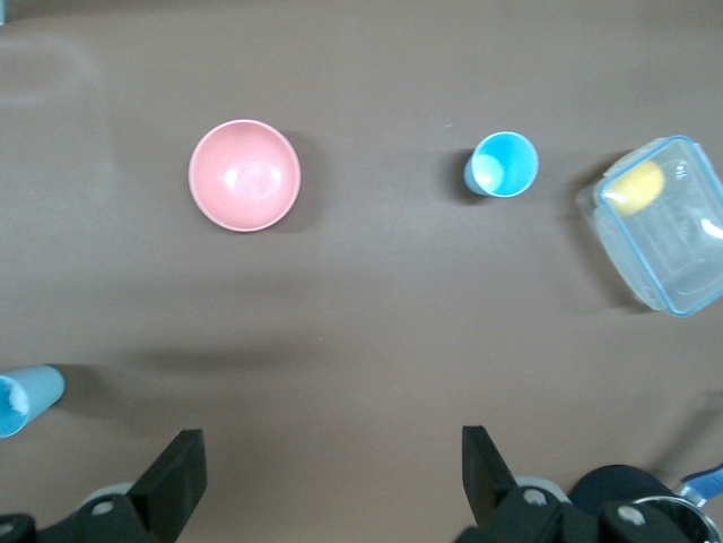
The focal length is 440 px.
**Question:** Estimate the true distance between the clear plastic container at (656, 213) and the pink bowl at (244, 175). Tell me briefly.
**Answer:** Roughly 53.0 cm in a straight line.

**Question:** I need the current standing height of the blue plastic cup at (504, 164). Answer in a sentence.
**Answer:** Its top is 7.3 cm up.

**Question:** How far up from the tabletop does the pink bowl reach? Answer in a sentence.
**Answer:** It stands 4.5 cm high.

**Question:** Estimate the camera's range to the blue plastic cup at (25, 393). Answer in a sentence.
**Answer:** It's 52.0 cm away.

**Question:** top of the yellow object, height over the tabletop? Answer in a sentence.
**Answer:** It reaches 7.3 cm.

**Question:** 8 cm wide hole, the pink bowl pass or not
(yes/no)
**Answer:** no

